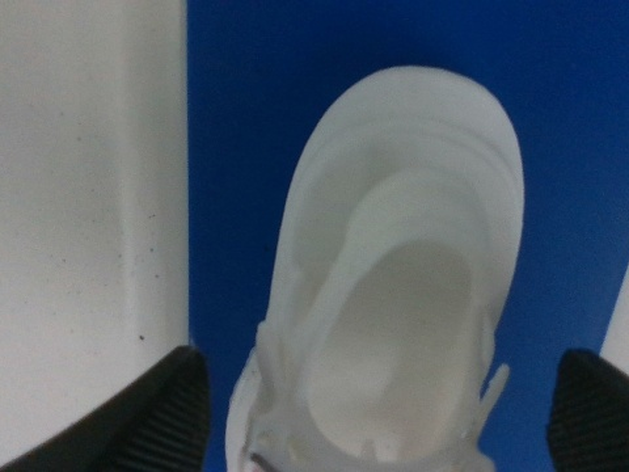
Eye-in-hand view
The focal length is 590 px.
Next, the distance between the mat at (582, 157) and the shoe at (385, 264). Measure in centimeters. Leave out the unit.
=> 4.8
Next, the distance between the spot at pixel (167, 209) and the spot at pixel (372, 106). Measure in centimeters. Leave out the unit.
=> 5.3
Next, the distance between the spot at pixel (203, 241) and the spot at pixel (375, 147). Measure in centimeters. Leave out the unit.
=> 4.7
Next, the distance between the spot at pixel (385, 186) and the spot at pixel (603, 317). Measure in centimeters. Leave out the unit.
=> 6.1
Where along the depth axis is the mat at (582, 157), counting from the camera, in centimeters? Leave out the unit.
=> 12.5
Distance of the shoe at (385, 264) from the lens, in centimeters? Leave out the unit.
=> 13.1
